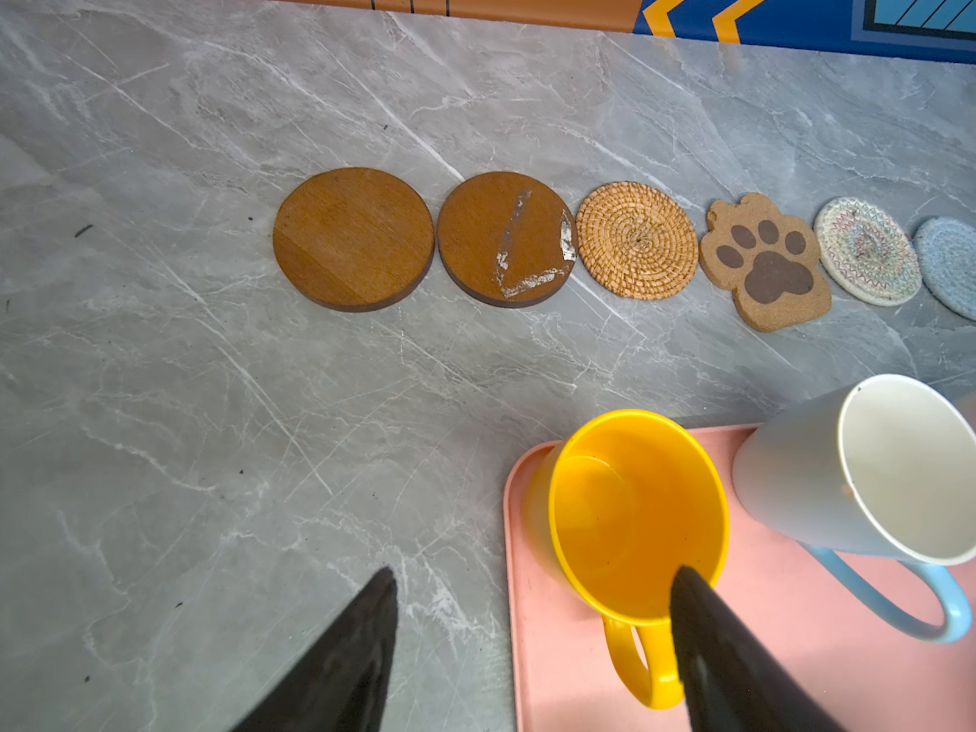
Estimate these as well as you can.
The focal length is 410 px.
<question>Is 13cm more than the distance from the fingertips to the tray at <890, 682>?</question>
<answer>No</answer>
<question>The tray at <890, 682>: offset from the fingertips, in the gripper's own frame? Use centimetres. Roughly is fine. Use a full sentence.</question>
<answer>The hand-frame displacement from the fingertips to the tray at <890, 682> is 23cm right, 20cm down and 8cm forward.</answer>
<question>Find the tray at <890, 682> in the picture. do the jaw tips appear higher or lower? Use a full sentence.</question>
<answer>The jaw tips are higher in the picture.</answer>
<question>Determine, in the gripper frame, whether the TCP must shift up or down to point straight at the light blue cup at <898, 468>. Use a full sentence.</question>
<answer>In the tool frame, the vertical direction toward the light blue cup at <898, 468> is down.</answer>
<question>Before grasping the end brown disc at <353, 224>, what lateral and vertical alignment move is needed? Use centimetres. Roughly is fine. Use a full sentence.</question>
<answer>To aim the arm at the end brown disc at <353, 224>, jog it 13cm left and 3cm up.</answer>
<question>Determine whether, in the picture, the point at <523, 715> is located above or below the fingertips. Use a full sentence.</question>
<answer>In the picture, the point at <523, 715> is below the fingertips.</answer>
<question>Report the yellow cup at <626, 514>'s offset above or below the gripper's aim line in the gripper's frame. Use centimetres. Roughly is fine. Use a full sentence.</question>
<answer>The TCP, moving up or down in the gripper frame to center on the yellow cup at <626, 514>, needs to go 11cm down.</answer>
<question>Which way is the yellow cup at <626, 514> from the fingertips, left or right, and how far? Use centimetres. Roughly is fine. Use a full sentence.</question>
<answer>In the left-right direction, the yellow cup at <626, 514> is displaced from the claw by 6cm right.</answer>
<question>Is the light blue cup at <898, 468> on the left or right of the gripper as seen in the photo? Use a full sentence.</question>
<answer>To line up with the light blue cup at <898, 468>, the gripper must shift right.</answer>
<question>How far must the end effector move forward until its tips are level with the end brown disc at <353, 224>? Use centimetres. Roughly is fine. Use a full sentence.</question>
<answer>Measured along the approach axis, the fingertips are short of the end brown disc at <353, 224> by 25cm.</answer>
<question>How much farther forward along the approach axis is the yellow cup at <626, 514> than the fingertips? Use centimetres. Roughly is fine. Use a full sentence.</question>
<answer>Depth-wise, along the approach, the yellow cup at <626, 514> lies in front of the fingers by 13cm.</answer>
